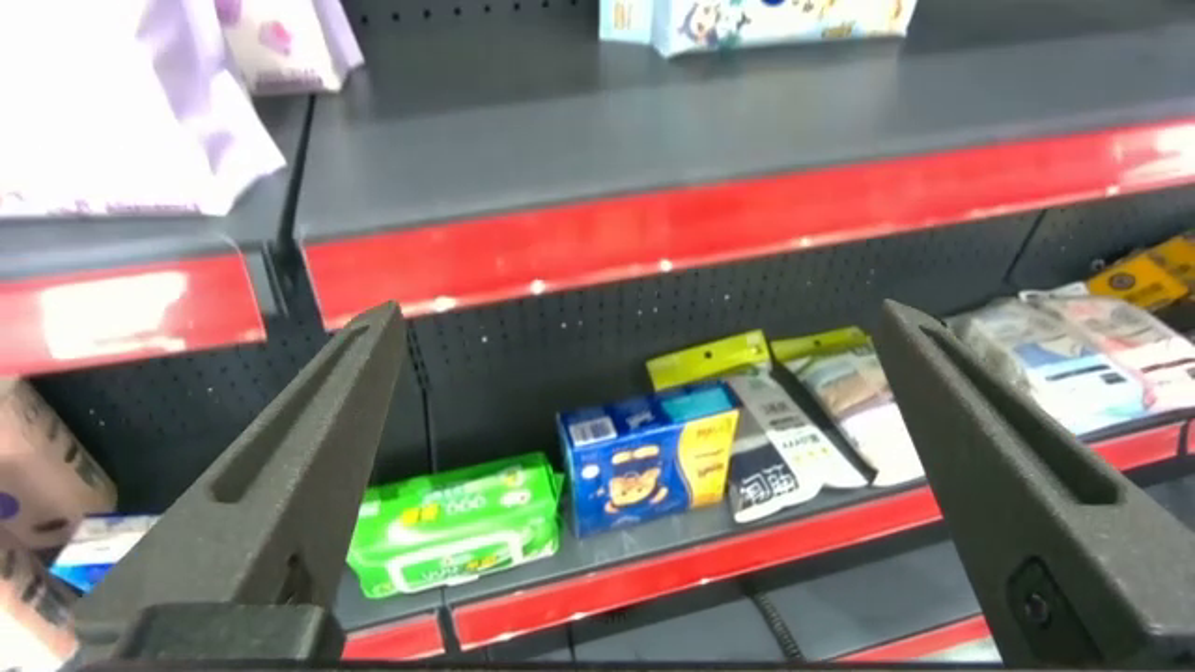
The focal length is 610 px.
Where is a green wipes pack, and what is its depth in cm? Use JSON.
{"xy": [454, 525], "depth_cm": 52.7}
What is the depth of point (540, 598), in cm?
58.9
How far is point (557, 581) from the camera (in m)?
0.59
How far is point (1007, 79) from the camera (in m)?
0.41
